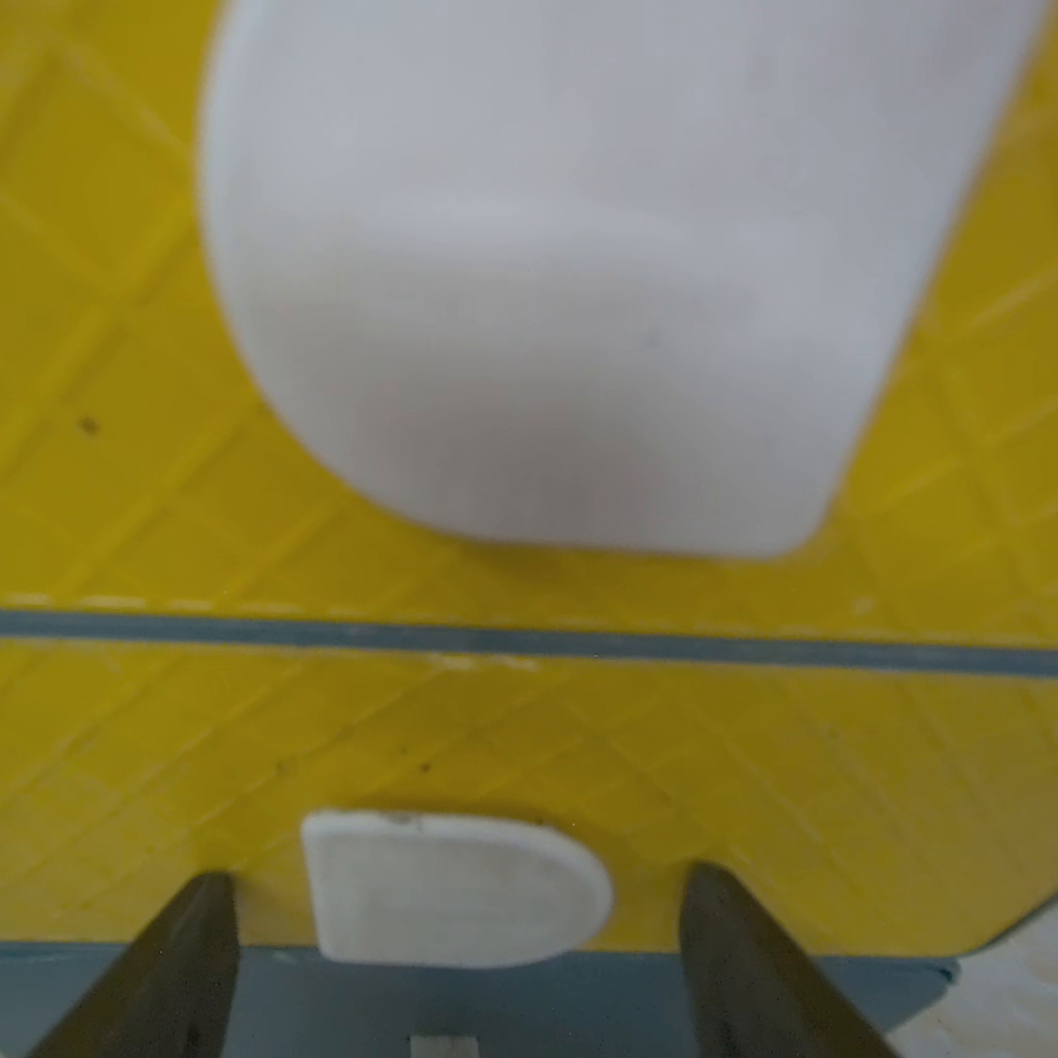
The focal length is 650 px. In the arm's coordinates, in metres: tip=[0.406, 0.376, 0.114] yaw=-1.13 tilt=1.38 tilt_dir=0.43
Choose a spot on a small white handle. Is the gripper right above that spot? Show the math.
Small white handle: at (456, 892)
Going straight down, the gripper lands at: (470, 885)
Error right in the image ≈ -0.002 m
Error up in the image ≈ -0.004 m
Image right, in the arm's axes = (cos(yaw), sin(yaw)) = (cos(-1.13), sin(-1.13)) = (0.427, -0.904)
Image up, in the arm's axes = (-sin(yaw), cos(yaw)) = (0.904, 0.427)
Move = error right * image right + error up * image up = -0.002 * (0.427, -0.904) + (-0.004) * (0.904, 0.427) = (-0.004, 0.000) m
New position = tip + move = (0.406, 0.376) + (-0.004, 0.000) = (0.402, 0.376) m
Length of the move = sqrt((-0.004)^2 + 0.000^2) = 0.004 m
Lined up (within 0.02 m)? 0.004 < 0.02, so yes
